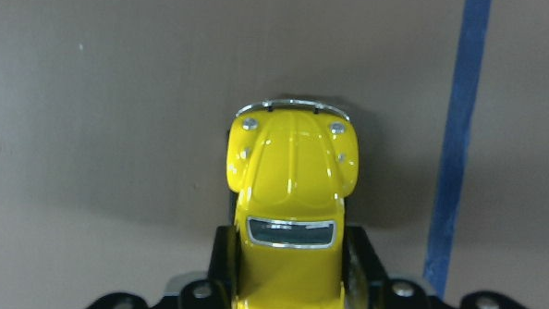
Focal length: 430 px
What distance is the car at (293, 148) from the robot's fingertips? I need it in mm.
~43 millimetres.

